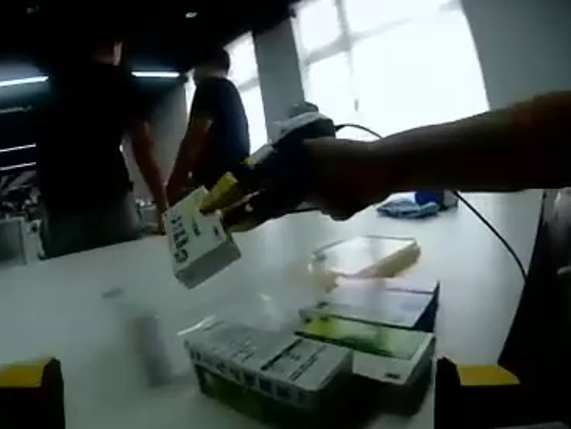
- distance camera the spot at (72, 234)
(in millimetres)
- Approx. 1091 millimetres
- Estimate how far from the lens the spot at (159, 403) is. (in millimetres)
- Approx. 237 millimetres
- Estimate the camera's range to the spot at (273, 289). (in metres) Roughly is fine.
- Approx. 0.51 metres
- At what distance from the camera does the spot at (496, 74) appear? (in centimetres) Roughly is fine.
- Approx. 185 centimetres
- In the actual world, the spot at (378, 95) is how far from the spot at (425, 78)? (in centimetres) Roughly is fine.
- Approx. 47 centimetres
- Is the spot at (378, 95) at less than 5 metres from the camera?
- Yep
